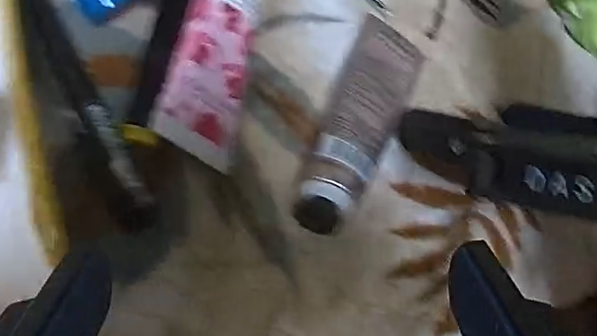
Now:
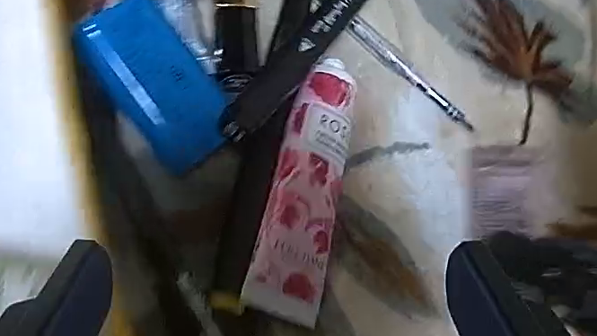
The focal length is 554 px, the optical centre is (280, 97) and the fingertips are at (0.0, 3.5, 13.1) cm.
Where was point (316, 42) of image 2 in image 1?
out of view
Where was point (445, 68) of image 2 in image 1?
out of view
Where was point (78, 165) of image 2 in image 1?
[5, 10]
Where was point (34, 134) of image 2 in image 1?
out of view
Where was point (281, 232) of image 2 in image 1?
[192, 70]
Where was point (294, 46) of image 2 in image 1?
out of view
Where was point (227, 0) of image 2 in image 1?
out of view
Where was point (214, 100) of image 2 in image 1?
out of view
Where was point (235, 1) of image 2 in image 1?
out of view
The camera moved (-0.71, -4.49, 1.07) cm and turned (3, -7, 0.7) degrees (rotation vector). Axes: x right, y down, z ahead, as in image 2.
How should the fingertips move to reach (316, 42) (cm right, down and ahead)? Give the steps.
Match in image 1: out of view, so can't triangulate
Depth ≈ 21.6 cm
Right of the camera = (x - centre x) * depth / focal length = (316 - 280) * 21.6 / 554 = 1.4 cm
Down from the camera = (y - centre y) * depth / focal length = (42 - 97) * 21.6 / 554 = -2.1 cm
Offset = (right, down, depth) - fingertips = (1.4, -2.1, 21.6) - (0.0, 3.5, 13.1) = (1.4, -5.6, 8.5) cm
Would the fingertips close on that exact spot? no
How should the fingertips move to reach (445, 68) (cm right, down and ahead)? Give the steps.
Match in image 1: out of view, so can't triangulate
Depth ≈ 26.3 cm
Right of the camera ≈ 8.1 cm
Down from the camera ≈ -1.4 cm
Offset = (right, down, depth) - fingertips = (8.1, -1.4, 26.3) - (0.0, 3.5, 13.1) = (8.1, -4.9, 13.2) cm
Would the fingertips close on that exact spot? no
